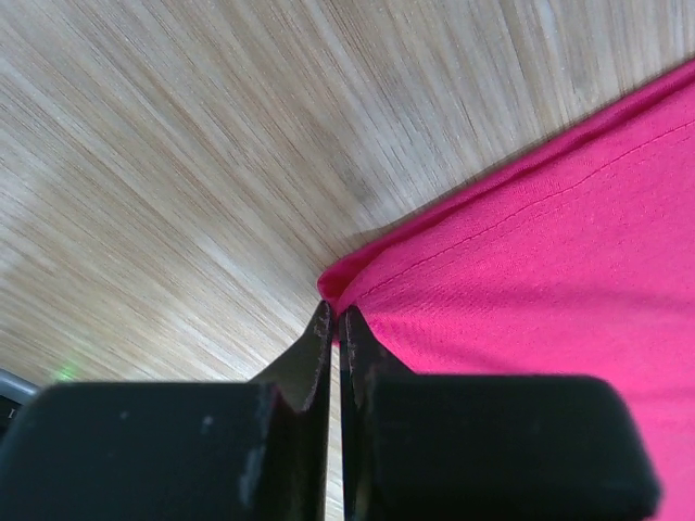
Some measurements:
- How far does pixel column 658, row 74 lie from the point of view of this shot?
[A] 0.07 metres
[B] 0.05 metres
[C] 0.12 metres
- C
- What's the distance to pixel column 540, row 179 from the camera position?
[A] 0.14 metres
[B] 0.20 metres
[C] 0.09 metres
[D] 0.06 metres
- A
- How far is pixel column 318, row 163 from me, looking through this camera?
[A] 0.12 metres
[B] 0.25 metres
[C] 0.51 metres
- A
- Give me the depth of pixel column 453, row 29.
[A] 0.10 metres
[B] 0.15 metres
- A
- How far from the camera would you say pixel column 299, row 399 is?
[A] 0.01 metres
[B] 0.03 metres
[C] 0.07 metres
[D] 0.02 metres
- C
